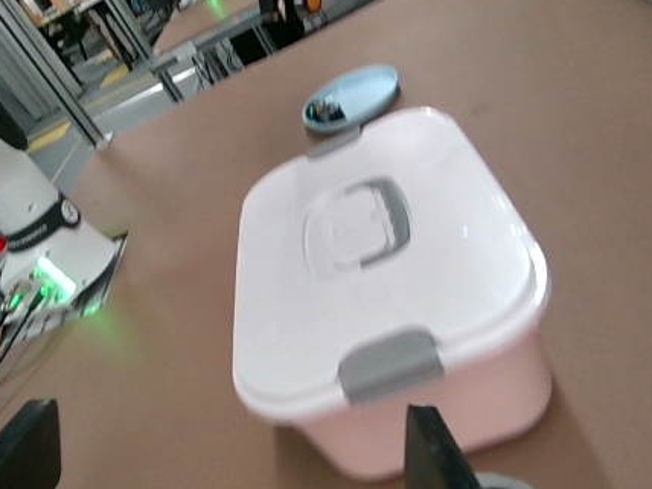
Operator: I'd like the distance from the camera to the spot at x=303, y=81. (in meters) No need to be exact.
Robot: 1.27
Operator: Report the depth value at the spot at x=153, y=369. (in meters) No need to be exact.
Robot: 0.74
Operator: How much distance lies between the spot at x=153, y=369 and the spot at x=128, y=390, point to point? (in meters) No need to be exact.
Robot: 0.04
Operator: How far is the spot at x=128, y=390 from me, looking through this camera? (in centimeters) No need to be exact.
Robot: 73
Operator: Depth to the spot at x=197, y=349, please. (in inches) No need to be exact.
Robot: 29
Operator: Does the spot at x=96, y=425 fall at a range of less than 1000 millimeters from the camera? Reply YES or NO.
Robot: YES
